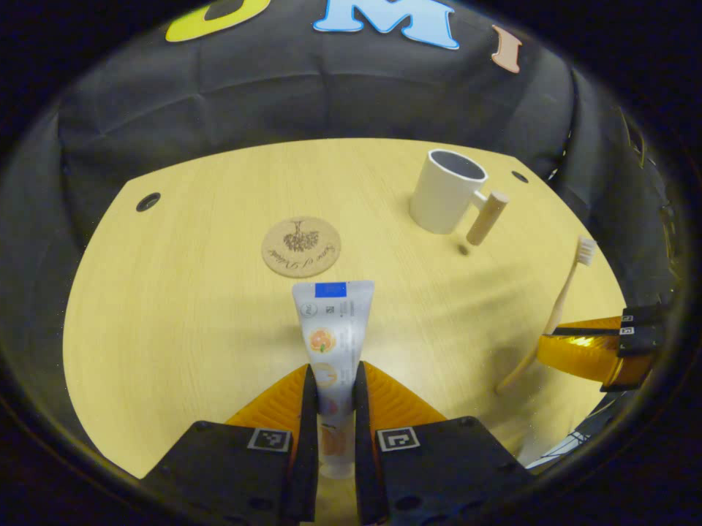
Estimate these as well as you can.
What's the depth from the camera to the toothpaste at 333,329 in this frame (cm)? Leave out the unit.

11.6

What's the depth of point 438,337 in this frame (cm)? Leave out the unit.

23.3

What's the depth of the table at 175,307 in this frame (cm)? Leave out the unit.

21.9

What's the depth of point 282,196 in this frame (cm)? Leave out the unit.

35.1

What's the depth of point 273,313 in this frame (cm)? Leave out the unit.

23.3

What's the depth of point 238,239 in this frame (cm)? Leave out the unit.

29.1

